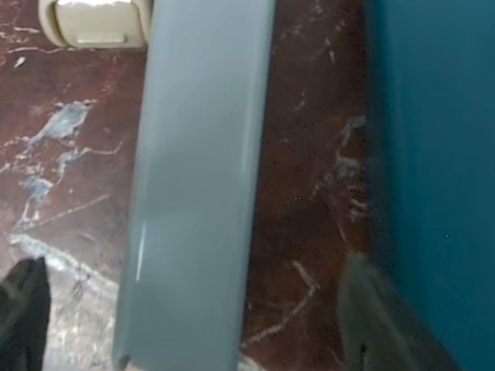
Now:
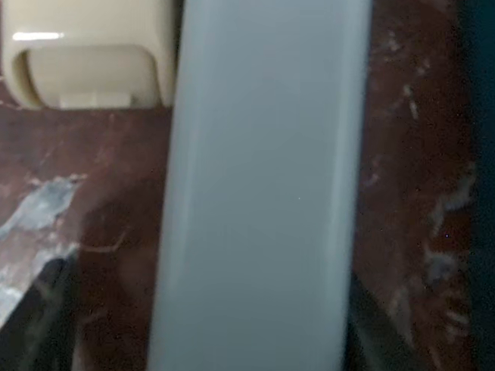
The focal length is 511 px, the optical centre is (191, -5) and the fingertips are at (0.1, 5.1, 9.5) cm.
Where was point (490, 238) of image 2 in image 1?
[373, 149]
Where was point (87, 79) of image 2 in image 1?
[96, 23]
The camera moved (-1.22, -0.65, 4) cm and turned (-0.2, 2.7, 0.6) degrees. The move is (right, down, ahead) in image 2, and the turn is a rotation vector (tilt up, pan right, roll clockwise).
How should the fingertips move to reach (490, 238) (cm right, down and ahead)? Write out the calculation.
Same point in image 1: (373, 149)
Lens distortion: small
With the camera's turn undone = (373, 149) rotated by (0.2, -2.7, -0.6) degrees = (348, 143)
Disparity in x = 348 − 490 = -142 px
Pixels from centre = 348 − 191 = 157 px
Depth = (focal length × move right − pixels from centre × move ahead) ÷ disparity = (511 × (-1.22) − 157 × 4) ÷ (-142) = (-623.42 − 628) ÷ (-142) = -1251.42 ÷ (-142) = 8.8 cm
Right of the camera ≈ 5.2 cm
Down from the camera ≈ 3.9 cm
Offset = (right, down, depth) − fingertips = (5.2, 3.9, 8.8) − (0.1, 5.1, 9.5) = (5.1, -1.2, -0.7) cm
Between the fingers? no
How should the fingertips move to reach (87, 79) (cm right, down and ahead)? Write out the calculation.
Same point in image 1: (96, 23)
Lens distortion: small
With the camera's turn undone = (96, 23) rotated by (0.2, -2.7, -0.6) degrees = (71, 23)
Disparity in y = 23 − 79 = -56 px
Pixels from centre = 23 − (-5) = 28 px
Depth = (focal length × move down − pixels from centre × move ahead) ÷ disparity = (511 × (-0.65) − 28 × 4) ÷ (-56) = (-332.15 − 112) ÷ (-56) = -444.15 ÷ (-56) = 7.9 cm
Right of the camera = (x − centre x) × depth ÷ focal length = (87 − 191) × 7.9 ÷ 511 = -1.6 cm
Down from the camera = (y − centre y) × depth ÷ focal length = (79 − (-5)) × 7.9 ÷ 511 = 1.3 cm
Offset = (right, down, depth) − fingertips = (-1.6, 1.3, 7.9) − (0.1, 5.1, 9.5) = (-1.7, -3.8, -1.6) cm
Between the fingers? no
